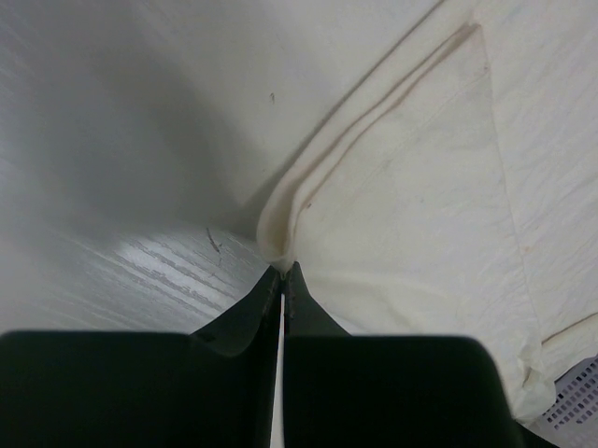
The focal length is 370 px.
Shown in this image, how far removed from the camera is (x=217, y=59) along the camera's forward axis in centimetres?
10.7

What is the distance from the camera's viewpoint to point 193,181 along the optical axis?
124 mm

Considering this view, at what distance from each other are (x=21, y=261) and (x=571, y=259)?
404 millimetres

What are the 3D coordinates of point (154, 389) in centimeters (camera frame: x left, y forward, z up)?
(1.2, 3.1, -1.4)

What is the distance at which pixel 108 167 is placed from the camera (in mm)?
109

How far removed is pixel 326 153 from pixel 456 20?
0.230 ft

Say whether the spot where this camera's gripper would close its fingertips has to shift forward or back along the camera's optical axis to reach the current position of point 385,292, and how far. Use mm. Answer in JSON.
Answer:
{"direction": "forward", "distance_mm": 66}

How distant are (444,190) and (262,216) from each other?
0.102 meters

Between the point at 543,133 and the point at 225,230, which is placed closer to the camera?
the point at 225,230

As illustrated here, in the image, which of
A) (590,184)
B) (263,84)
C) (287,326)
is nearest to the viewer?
(287,326)

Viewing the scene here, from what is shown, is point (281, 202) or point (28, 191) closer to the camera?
point (28, 191)

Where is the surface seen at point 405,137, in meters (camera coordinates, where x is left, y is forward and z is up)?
(-0.046, 0.158, 0.039)

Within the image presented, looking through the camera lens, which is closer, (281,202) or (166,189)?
(166,189)

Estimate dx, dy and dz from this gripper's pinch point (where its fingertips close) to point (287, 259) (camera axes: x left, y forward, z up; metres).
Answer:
(-0.001, 0.014, 0.003)

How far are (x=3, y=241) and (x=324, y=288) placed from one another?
0.131 meters

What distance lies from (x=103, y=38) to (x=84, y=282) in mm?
78

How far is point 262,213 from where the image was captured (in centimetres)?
14.4

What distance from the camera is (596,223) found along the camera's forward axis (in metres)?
0.316

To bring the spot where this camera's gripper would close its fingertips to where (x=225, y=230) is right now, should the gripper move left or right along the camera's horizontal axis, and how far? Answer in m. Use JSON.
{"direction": "left", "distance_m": 0.022}

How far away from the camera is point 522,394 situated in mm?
521

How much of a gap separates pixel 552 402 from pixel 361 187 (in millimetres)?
659

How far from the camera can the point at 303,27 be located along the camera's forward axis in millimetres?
113

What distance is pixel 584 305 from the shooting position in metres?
0.439

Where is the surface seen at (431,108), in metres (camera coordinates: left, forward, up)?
(-0.057, 0.157, 0.051)

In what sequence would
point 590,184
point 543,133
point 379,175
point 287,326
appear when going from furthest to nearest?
point 590,184
point 543,133
point 379,175
point 287,326

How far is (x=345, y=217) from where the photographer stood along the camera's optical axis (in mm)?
167

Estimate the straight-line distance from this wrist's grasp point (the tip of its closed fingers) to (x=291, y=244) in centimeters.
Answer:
1.4
